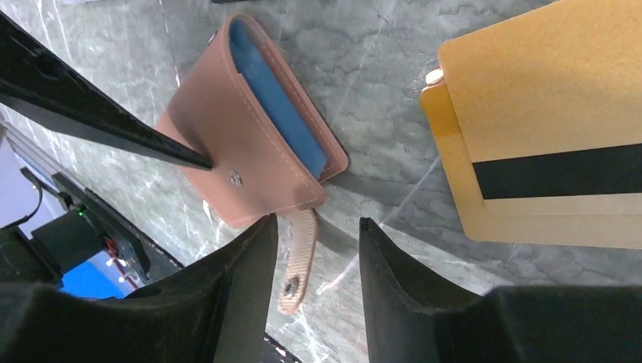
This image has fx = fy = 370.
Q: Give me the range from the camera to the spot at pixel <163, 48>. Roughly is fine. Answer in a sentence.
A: The camera is 8 inches from the spot at pixel <163, 48>.
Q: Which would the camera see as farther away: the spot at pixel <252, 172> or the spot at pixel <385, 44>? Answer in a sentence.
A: The spot at pixel <252, 172> is the farther one.
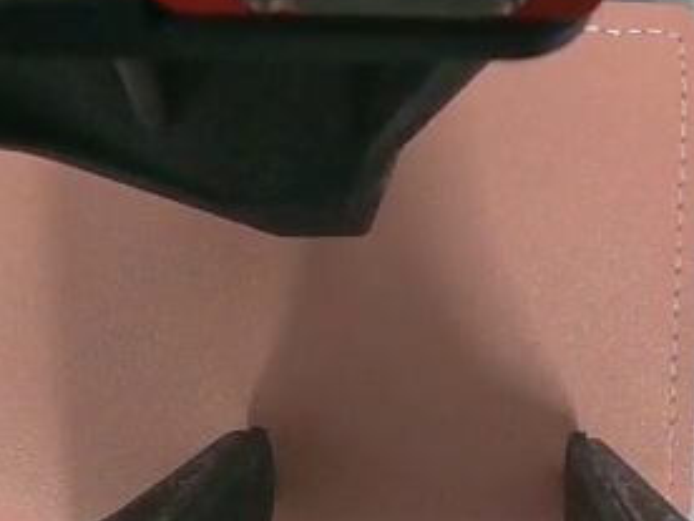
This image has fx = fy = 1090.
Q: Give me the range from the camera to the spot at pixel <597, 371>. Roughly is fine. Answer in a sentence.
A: The camera is 6 inches from the spot at pixel <597, 371>.
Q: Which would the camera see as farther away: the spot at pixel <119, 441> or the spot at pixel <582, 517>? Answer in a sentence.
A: The spot at pixel <119, 441> is the farther one.
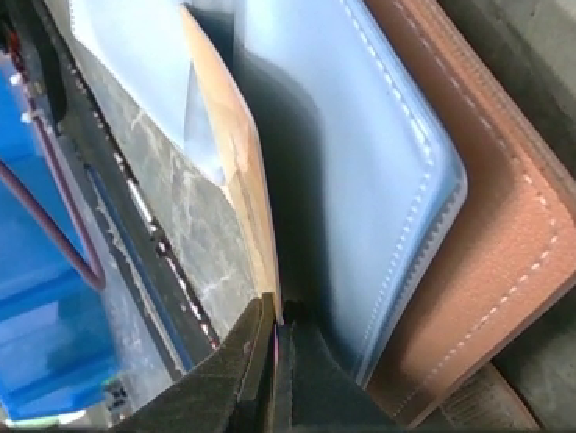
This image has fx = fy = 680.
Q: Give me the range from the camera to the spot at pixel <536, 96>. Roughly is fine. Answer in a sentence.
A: The camera is 3 inches from the spot at pixel <536, 96>.
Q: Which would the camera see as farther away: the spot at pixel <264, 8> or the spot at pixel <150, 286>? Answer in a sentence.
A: The spot at pixel <150, 286> is the farther one.
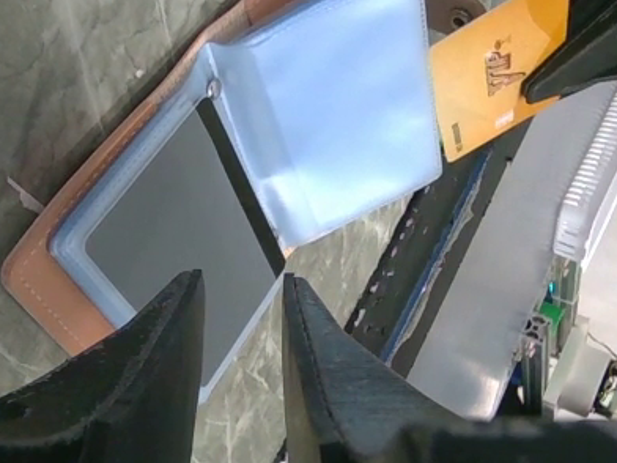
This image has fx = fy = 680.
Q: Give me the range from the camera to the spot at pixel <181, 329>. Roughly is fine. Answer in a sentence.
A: The camera is 4 inches from the spot at pixel <181, 329>.
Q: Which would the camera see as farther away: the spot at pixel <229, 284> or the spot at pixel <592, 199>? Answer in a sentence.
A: The spot at pixel <592, 199> is the farther one.
